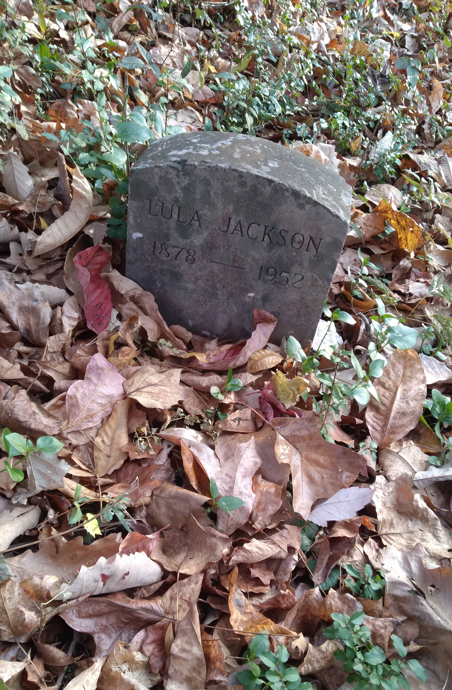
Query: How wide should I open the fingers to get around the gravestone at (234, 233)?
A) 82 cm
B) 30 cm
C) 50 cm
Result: B
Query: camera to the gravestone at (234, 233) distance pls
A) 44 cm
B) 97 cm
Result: B
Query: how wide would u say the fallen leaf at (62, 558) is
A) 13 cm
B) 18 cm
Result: A
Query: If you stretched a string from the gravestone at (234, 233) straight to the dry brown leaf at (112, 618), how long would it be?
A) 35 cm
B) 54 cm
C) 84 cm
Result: B
